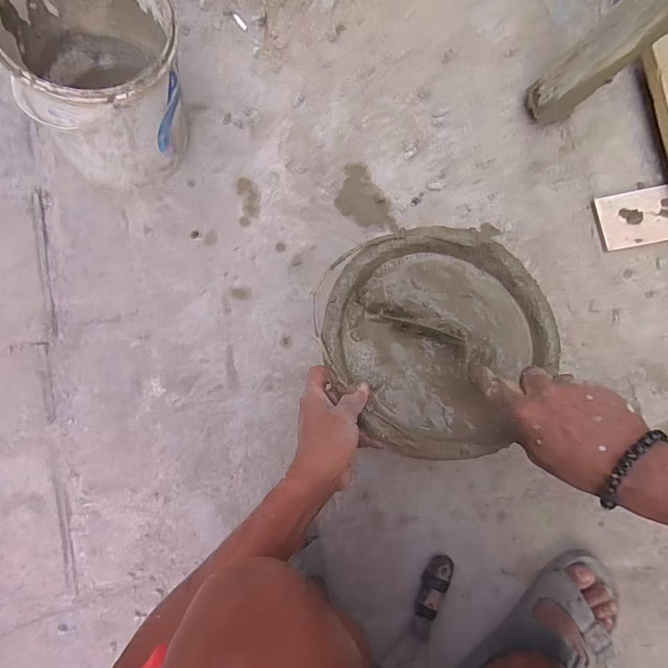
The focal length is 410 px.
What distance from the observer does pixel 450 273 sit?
489mm

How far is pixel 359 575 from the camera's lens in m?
0.535

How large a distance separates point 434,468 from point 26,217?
25.05 inches

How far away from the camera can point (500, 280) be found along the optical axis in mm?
486

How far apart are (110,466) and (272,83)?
0.597m

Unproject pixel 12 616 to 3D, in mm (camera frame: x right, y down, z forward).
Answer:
(-375, 329, 439)

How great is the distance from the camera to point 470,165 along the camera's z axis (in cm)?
64.3

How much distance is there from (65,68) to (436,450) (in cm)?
65.4

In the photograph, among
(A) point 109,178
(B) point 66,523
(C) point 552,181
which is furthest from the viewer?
(C) point 552,181

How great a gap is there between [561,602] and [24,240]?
822mm

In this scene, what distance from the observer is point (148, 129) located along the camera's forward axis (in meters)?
0.481

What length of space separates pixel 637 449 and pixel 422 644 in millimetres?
393

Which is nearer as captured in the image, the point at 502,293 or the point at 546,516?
the point at 502,293

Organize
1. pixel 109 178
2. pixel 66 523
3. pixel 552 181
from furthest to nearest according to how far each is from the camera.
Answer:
pixel 552 181, pixel 109 178, pixel 66 523

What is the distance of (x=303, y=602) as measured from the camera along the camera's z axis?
189 millimetres

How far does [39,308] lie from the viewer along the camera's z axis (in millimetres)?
500

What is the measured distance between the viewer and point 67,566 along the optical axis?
46.4cm

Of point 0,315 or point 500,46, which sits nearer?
point 0,315

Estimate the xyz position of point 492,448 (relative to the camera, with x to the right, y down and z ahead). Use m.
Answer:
(0.161, 0.120, 0.431)

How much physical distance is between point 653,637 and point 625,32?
2.412 ft

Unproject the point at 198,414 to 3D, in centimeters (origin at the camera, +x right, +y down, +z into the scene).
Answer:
(-18.3, 10.9, 53.3)

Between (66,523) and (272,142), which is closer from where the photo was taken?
(66,523)

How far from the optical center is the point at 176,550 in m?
0.495
